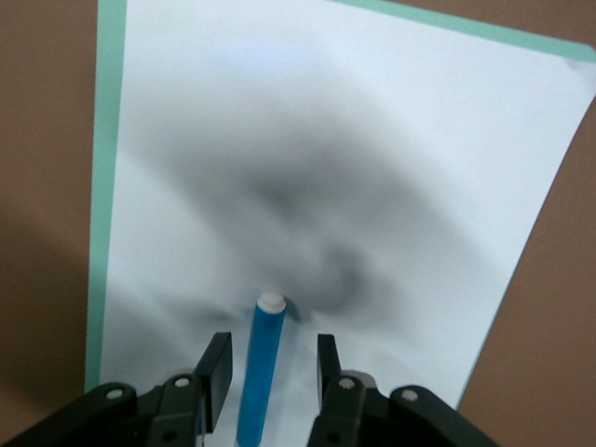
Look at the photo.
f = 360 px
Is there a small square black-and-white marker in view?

no

Give the pixel coordinates of the blue marker.

(x=261, y=368)

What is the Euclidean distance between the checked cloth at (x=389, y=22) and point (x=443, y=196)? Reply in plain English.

I can't tell, because I don't see any checked cloth.

